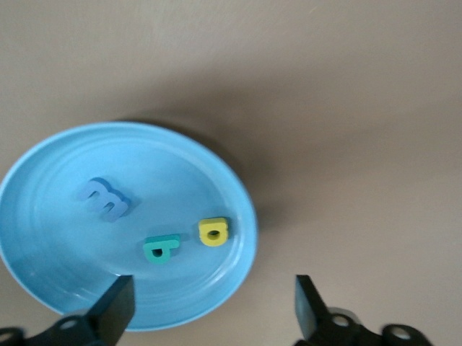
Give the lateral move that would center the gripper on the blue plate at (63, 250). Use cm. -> Left: 13 centimeters
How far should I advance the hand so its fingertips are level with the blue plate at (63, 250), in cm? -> Approximately 7 centimeters
